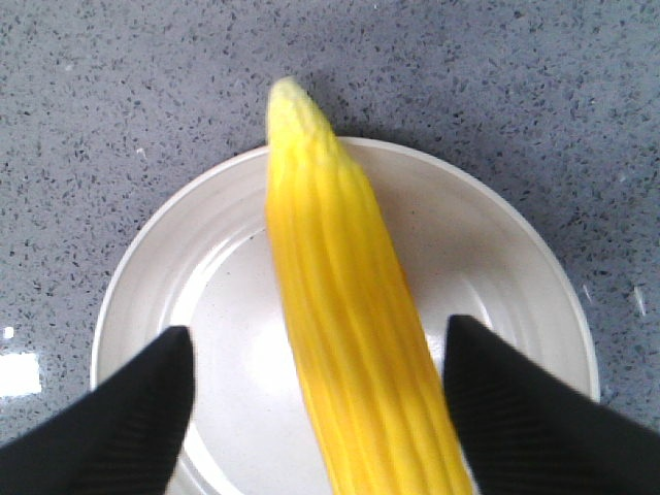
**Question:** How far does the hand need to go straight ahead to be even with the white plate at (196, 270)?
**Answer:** About 9.9 cm.

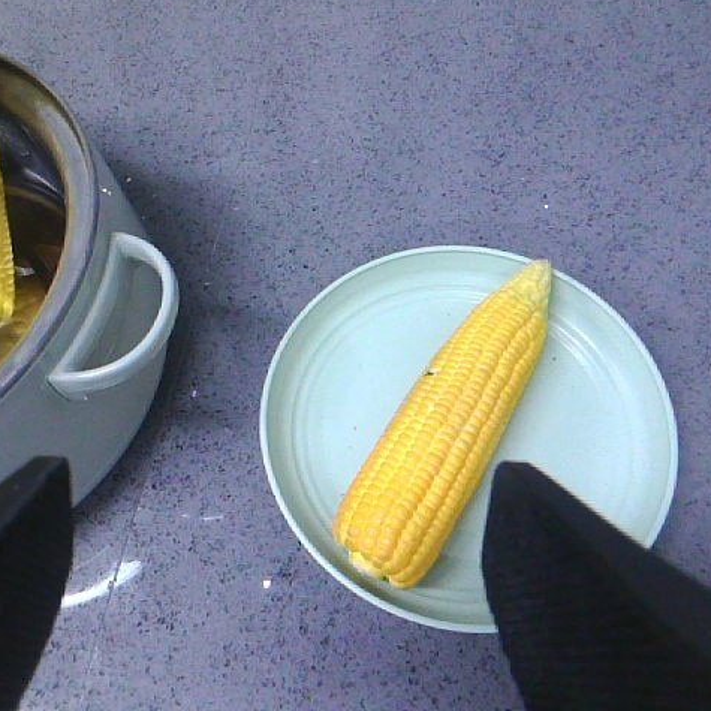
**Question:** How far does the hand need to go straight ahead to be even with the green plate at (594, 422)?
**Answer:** About 22.6 cm.

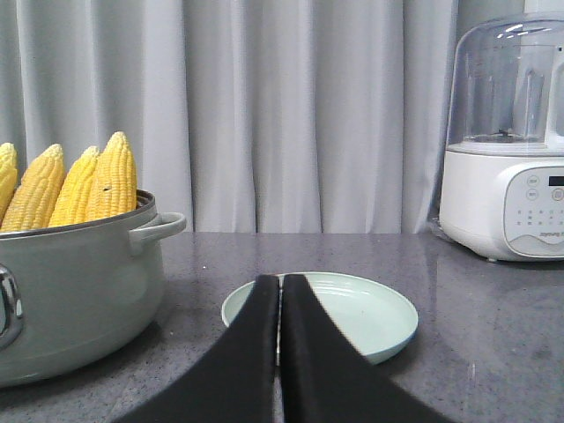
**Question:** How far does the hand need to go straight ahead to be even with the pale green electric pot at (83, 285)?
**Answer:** About 20.9 cm.

